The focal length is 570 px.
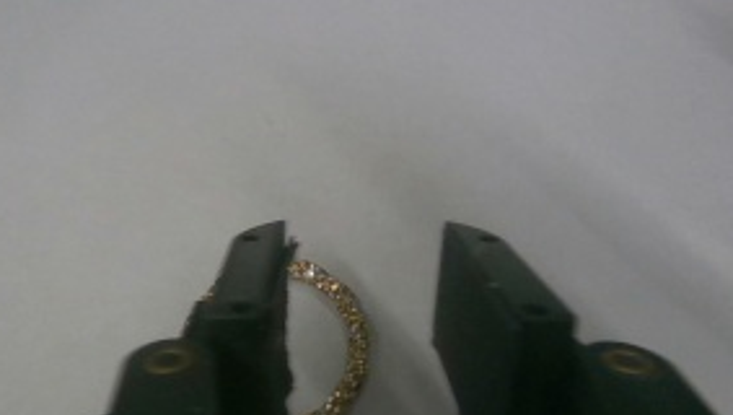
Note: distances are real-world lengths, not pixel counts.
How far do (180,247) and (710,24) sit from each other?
165mm

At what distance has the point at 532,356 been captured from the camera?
0.07 m

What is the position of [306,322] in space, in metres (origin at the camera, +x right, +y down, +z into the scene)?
(-0.015, 0.028, 0.133)

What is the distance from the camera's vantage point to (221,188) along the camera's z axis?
0.15m

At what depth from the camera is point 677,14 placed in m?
0.18

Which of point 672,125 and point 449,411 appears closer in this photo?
point 449,411

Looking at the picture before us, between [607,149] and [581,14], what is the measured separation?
50mm

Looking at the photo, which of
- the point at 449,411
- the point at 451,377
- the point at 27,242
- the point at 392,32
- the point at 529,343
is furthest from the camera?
the point at 392,32

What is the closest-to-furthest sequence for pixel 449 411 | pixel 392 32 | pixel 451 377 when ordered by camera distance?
1. pixel 451 377
2. pixel 449 411
3. pixel 392 32

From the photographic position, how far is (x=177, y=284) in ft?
0.45

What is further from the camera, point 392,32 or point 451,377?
point 392,32

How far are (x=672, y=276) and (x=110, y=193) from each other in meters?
0.14

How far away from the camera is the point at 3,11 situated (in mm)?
191

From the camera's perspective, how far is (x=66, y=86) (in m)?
0.17

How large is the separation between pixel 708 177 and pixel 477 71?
0.07 m

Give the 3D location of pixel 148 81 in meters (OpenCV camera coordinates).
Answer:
(-0.068, -0.039, 0.173)

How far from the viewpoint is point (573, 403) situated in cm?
7.1

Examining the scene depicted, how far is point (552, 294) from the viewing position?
7.8 centimetres

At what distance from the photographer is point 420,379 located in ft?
0.41

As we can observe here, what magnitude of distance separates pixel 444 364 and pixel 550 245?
0.06m

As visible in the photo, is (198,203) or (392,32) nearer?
(198,203)

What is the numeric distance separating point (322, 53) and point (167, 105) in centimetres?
5.0

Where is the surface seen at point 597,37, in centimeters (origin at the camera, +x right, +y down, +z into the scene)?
(6.7, -5.0, 17.6)
